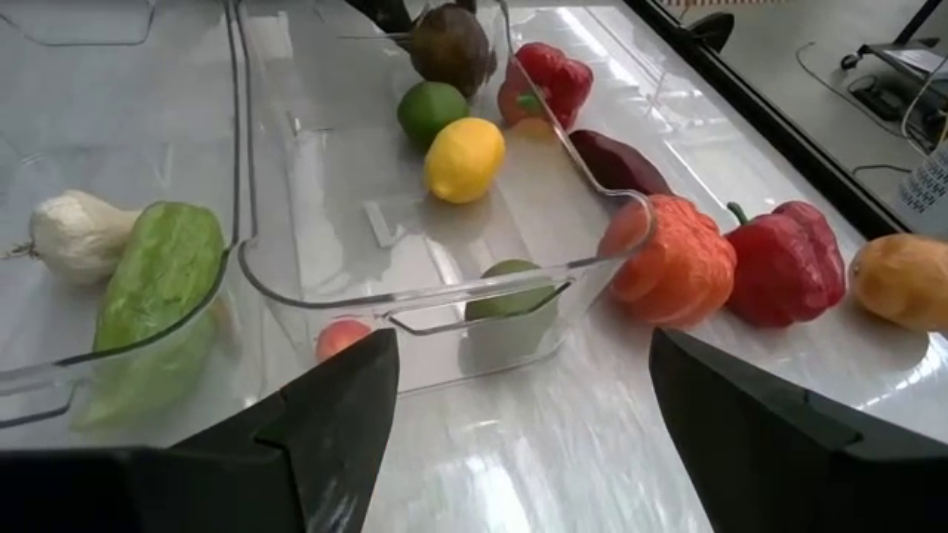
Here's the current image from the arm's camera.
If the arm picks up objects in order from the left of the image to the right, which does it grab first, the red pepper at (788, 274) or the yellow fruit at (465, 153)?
the yellow fruit
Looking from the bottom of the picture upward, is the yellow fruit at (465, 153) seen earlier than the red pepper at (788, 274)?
no
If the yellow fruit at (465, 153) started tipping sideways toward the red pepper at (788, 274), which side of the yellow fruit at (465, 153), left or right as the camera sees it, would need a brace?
right
